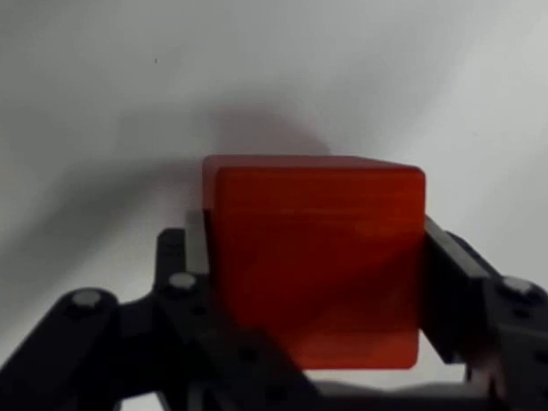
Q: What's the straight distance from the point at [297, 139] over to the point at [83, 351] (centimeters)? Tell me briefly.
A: Close to 12.7 centimetres.
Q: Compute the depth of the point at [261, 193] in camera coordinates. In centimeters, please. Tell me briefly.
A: Approximately 15.7 centimetres.
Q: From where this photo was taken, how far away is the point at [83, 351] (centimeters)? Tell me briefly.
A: 10.4 centimetres or so.
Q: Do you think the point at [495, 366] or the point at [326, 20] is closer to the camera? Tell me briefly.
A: The point at [495, 366], it seems.
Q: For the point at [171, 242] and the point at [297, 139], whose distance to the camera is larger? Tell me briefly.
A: Farther: the point at [297, 139]
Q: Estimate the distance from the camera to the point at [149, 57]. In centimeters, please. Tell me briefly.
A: Its depth is about 20.0 centimetres.
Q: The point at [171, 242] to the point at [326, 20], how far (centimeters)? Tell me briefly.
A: The distance is about 9.8 centimetres.
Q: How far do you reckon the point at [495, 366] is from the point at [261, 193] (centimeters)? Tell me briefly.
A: 6.7 centimetres
